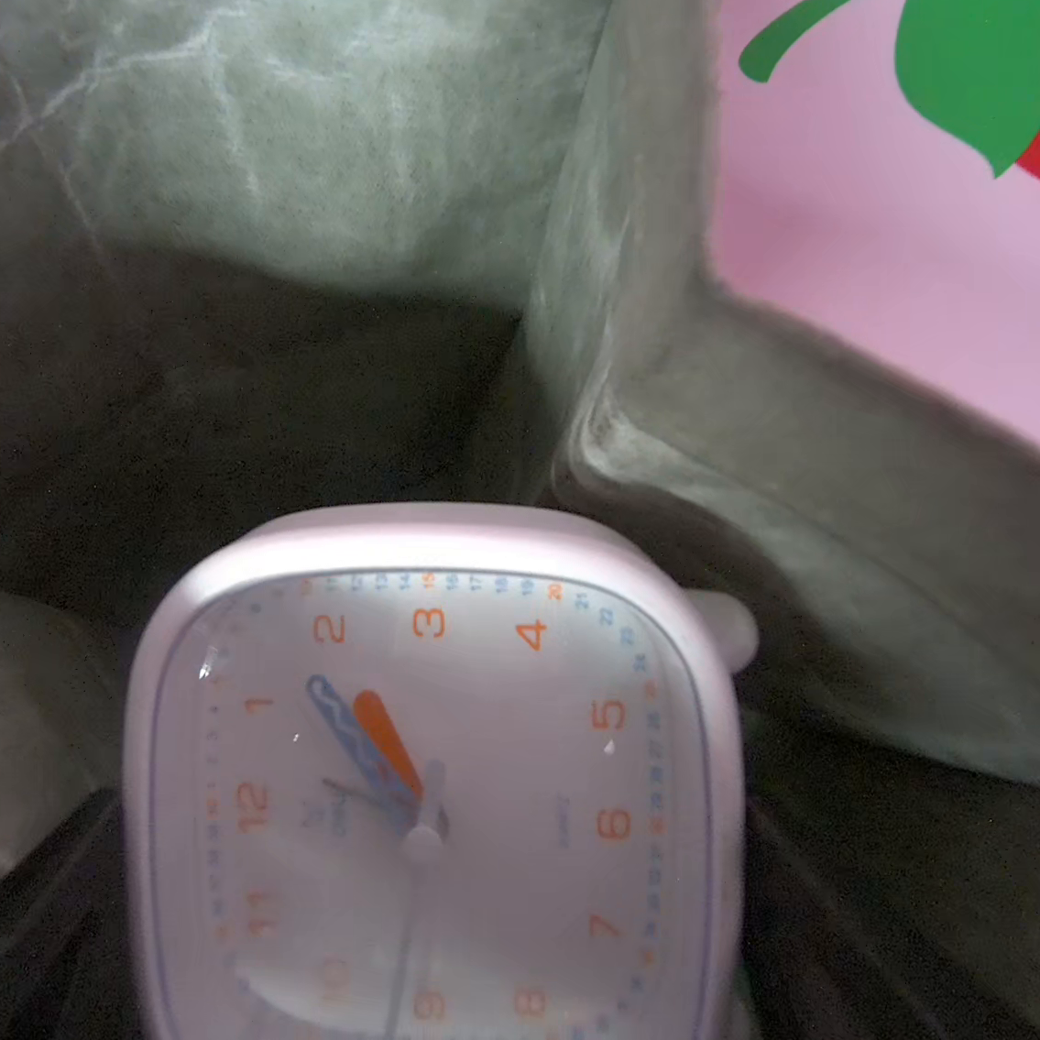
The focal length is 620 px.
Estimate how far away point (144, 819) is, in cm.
8.9
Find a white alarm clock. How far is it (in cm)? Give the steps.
Location: (432, 736)
Endpoints: (125, 771), (740, 771)
Span in pixels = 740 − 125 = 615 px
Physical span ≈ 8.9 cm
Distance = focal length × physical span ÷ span in pixels = 620 × 8.9 ÷ 615 = 9.0 cm
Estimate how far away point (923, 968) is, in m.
0.06
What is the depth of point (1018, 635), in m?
0.08
